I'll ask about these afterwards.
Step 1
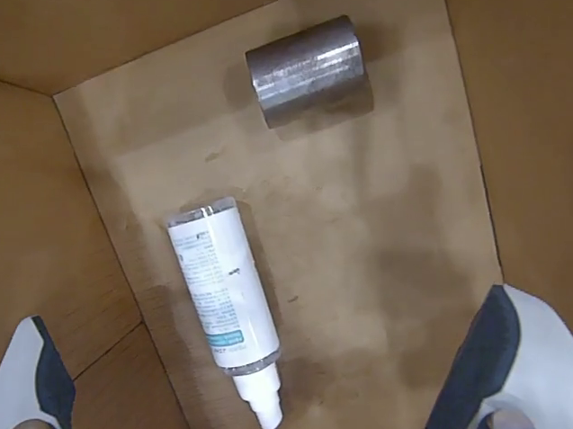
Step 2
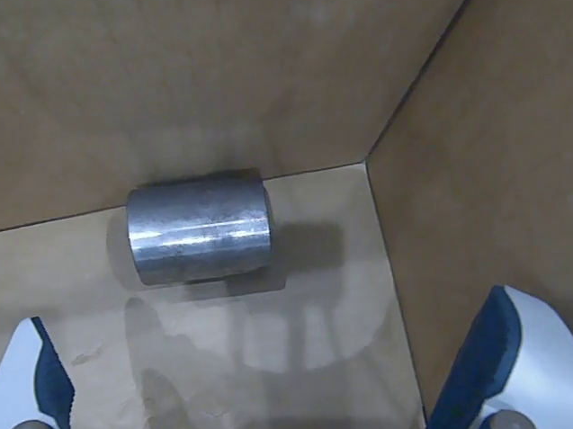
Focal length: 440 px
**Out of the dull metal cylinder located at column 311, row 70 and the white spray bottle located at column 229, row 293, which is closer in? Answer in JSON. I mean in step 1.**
{"estimate": "dull metal cylinder"}

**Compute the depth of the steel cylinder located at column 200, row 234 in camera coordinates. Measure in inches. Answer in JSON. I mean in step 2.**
{"estimate_in": 6.2}

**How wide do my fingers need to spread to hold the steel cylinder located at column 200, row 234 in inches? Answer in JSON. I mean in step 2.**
{"estimate_in": 2.0}

